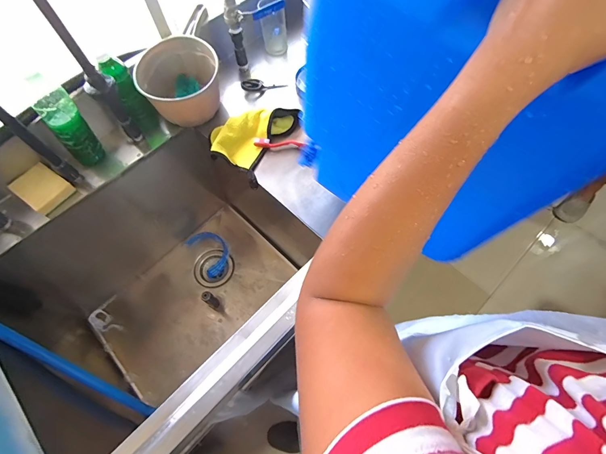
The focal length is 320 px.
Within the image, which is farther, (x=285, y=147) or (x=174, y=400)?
(x=285, y=147)

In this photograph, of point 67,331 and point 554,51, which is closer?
point 554,51

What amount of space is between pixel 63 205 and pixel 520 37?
76.3 centimetres

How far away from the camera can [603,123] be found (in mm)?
221

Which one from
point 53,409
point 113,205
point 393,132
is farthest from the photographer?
point 113,205

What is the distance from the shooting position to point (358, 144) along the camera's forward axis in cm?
39.3

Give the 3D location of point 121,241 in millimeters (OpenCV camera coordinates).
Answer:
(-509, 41, 886)

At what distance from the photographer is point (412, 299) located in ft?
4.520

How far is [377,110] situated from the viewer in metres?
0.331

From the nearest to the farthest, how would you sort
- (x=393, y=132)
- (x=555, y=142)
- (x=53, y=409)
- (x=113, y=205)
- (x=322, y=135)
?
(x=555, y=142), (x=393, y=132), (x=322, y=135), (x=53, y=409), (x=113, y=205)

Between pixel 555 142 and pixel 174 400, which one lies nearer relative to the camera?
pixel 555 142

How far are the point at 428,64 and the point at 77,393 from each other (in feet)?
2.627

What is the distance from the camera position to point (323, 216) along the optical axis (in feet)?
1.974

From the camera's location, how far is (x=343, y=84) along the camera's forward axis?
13.26 inches

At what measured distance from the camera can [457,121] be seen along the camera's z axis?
19.9 centimetres

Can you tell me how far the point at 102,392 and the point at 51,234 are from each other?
1.347ft

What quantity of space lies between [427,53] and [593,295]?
66.47 inches

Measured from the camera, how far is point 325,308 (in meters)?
0.235

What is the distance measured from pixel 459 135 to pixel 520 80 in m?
0.041

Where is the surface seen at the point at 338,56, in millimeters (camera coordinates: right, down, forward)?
(36, -170, 315)

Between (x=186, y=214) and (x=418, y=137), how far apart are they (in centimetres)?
88.7

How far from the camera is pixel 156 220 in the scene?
36.65 inches

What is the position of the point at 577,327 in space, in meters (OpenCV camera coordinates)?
(0.218, 0.080, 0.250)
